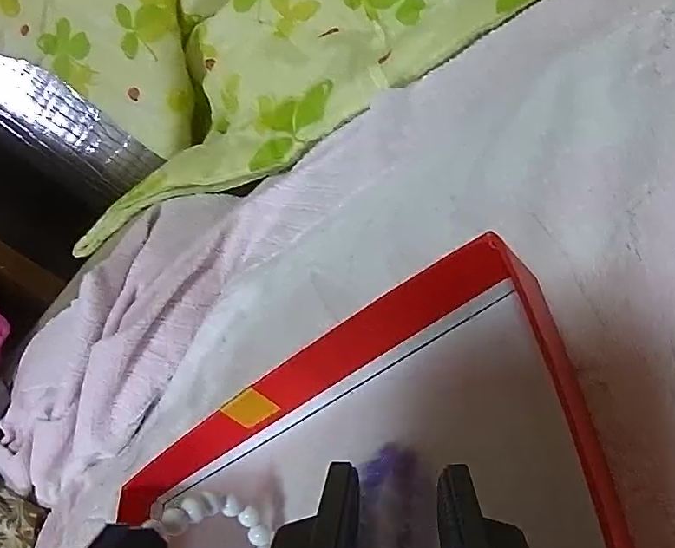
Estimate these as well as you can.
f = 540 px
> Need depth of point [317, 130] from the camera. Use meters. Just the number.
0.449
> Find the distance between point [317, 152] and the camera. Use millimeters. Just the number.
434
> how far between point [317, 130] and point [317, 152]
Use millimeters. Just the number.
28
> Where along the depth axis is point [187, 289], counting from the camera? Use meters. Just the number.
0.440
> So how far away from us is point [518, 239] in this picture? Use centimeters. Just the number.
20.7
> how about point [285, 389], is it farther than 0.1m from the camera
Yes
